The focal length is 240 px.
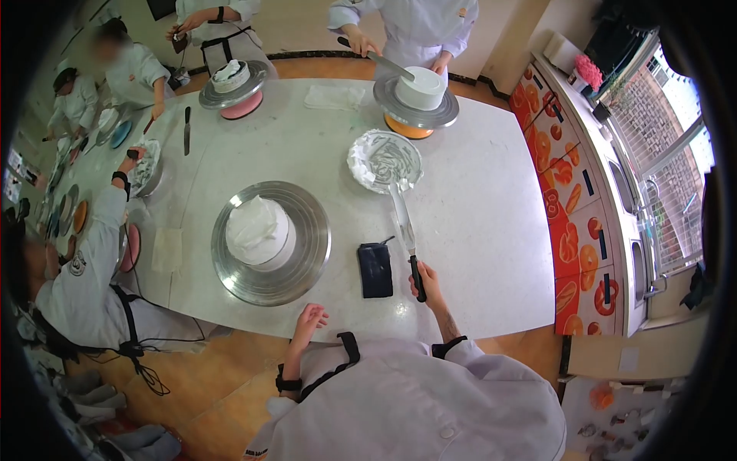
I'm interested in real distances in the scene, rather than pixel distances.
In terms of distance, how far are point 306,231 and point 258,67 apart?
2.380 feet

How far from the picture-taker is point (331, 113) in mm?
810

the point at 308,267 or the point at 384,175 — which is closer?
the point at 308,267

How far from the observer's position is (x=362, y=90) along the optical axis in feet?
2.807

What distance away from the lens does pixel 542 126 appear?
1.626 meters

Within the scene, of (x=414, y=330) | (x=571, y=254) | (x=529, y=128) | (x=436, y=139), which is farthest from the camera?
(x=529, y=128)

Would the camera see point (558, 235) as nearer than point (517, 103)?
Yes

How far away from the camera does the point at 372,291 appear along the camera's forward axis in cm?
60.4

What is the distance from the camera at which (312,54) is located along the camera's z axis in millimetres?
2279

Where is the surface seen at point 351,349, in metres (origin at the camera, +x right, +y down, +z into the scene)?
(-0.021, 0.255, 0.444)

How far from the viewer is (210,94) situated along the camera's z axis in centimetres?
67.7

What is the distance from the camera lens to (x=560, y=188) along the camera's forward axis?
4.805ft

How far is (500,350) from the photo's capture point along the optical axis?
56.25 inches

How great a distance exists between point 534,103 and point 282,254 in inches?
99.88

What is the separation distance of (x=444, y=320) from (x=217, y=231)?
1.943ft

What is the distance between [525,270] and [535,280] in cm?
6.3

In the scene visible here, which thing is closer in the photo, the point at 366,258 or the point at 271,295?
the point at 271,295

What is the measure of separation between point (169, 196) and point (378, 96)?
2.827ft

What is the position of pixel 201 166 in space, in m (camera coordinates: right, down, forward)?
(-0.607, -0.226, 0.720)

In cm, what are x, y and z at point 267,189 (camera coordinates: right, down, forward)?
(-23.7, -9.2, 55.2)

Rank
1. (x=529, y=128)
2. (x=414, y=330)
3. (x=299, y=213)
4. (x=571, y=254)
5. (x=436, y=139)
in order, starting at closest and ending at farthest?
1. (x=299, y=213)
2. (x=414, y=330)
3. (x=436, y=139)
4. (x=571, y=254)
5. (x=529, y=128)

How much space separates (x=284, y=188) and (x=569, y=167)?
209.8cm

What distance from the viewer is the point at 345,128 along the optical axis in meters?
0.794
